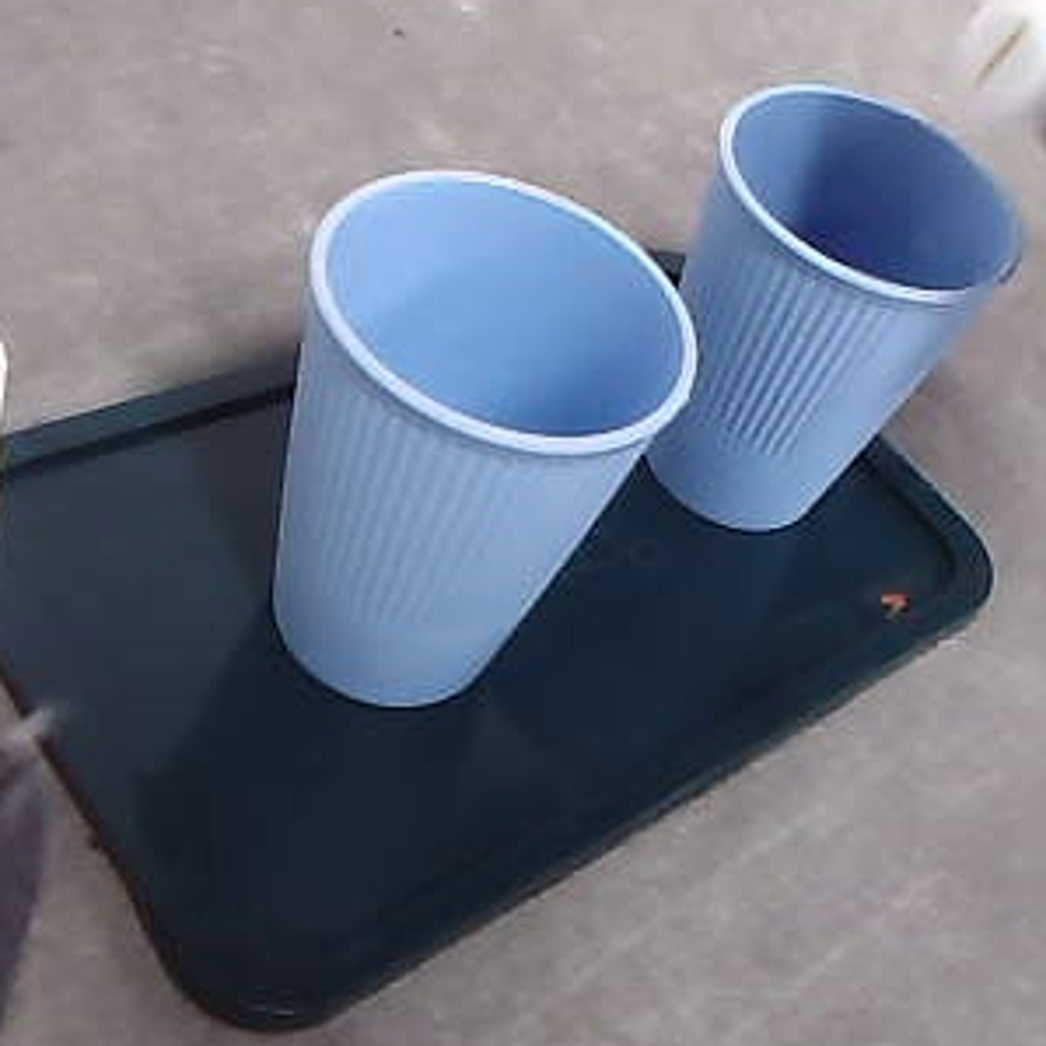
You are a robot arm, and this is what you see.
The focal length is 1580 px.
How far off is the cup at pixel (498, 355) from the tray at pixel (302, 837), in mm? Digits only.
118
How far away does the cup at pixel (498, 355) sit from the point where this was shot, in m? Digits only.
0.378
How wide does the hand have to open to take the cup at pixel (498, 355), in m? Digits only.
0.074
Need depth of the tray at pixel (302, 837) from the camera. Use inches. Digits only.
13.8
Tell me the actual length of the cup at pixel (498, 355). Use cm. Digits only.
12.0
